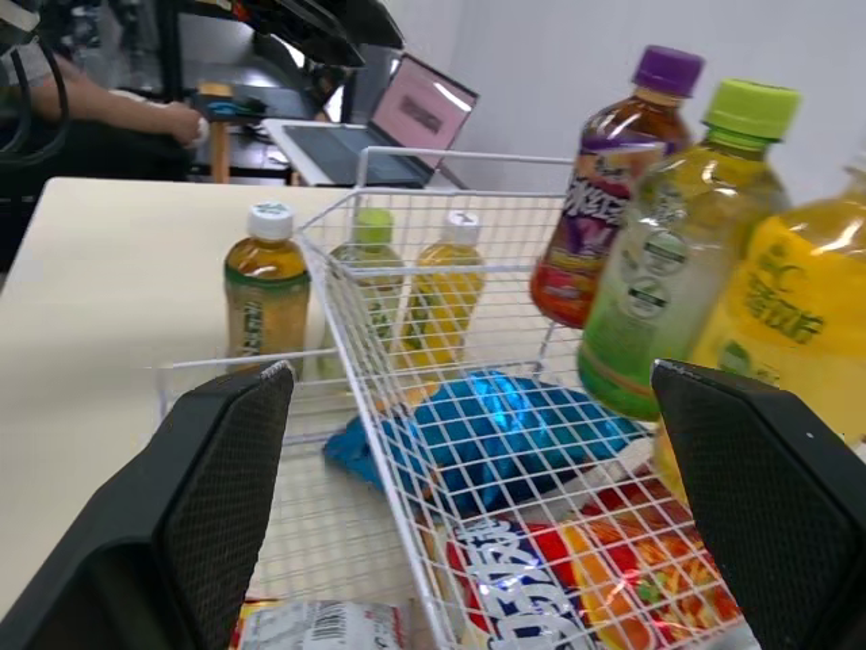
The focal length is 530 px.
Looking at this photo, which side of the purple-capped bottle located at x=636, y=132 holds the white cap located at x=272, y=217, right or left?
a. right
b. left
b.

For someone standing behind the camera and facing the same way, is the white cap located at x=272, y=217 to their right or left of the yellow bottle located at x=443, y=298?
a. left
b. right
a.

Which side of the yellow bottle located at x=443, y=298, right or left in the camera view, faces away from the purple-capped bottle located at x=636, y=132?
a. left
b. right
a.

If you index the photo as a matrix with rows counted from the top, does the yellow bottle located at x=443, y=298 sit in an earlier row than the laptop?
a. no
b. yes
a.

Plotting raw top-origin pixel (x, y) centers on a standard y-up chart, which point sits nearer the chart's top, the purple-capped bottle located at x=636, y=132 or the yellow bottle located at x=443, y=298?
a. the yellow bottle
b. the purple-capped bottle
a.

